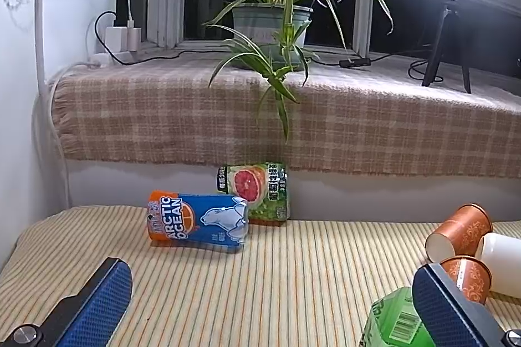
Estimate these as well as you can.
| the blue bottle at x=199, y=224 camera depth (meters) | 0.397 |
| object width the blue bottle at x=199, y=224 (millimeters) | 64 |
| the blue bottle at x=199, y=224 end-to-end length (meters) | 0.124 |
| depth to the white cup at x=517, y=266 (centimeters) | 30.6 |
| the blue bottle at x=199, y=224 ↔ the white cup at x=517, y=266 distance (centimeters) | 38.5 |
